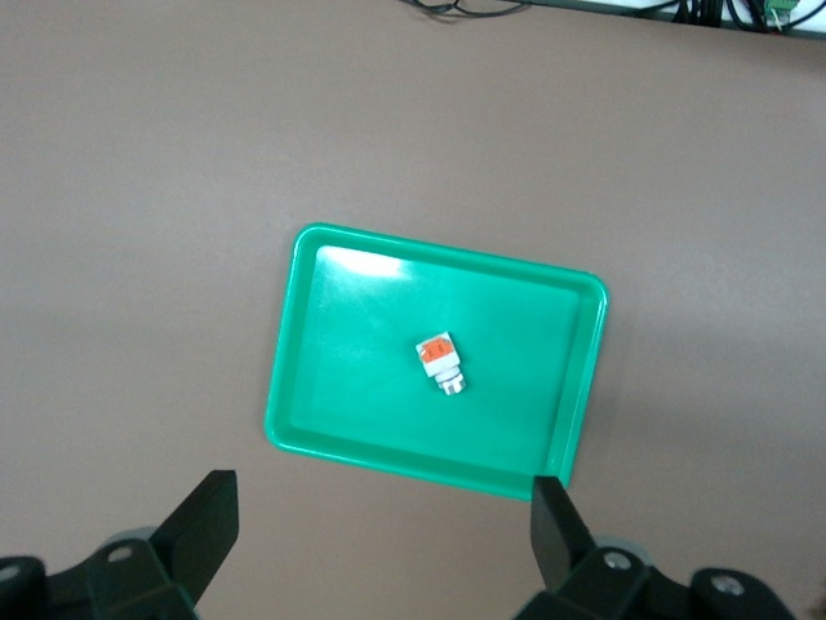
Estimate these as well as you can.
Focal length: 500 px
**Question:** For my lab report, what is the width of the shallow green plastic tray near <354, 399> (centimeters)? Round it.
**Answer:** 34 centimeters

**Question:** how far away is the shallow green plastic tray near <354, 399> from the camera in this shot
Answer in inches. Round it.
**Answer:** 22 inches

